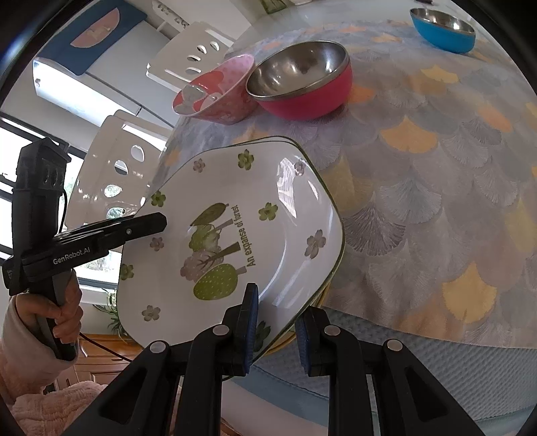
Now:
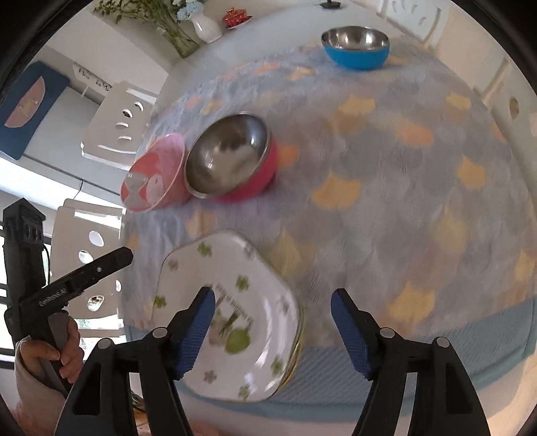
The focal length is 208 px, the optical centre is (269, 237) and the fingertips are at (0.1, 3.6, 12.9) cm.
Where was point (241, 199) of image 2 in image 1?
[302, 117]
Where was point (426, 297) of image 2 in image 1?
[486, 293]
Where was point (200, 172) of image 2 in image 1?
[264, 83]
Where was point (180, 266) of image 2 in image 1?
[205, 170]
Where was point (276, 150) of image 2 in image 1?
[351, 83]
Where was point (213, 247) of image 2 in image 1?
[255, 159]
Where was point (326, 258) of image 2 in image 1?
[385, 200]
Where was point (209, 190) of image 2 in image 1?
[269, 97]
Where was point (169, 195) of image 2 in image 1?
[224, 101]
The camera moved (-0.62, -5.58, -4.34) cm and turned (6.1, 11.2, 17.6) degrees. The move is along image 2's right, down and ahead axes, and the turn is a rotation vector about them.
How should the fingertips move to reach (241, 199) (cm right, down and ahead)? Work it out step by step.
Same point in image 1: (302, 117)
Lens distortion: too large to triangulate
Depth by eye ≈ 22.1 cm
Right of the camera ≈ -3.1 cm
Down from the camera ≈ -4.2 cm
From the fingertips = (right, down, depth) − fingertips = (-3.1, -4.2, 22.1) − (0.1, 3.6, 12.9) = (-3.2, -7.8, 9.2) cm
Is that point where the fingertips would close? no
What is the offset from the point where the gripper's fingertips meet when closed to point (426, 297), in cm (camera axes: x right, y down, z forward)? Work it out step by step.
Same point in image 1: (486, 293)
Lens distortion: too large to triangulate
Depth by eye ≈ 15.4 cm
Right of the camera ≈ 15.4 cm
Down from the camera ≈ 5.9 cm
From the fingertips = (right, down, depth) − fingertips = (15.4, 5.9, 15.4) − (0.1, 3.6, 12.9) = (15.3, 2.3, 2.5) cm
Is that point where the fingertips would close? no
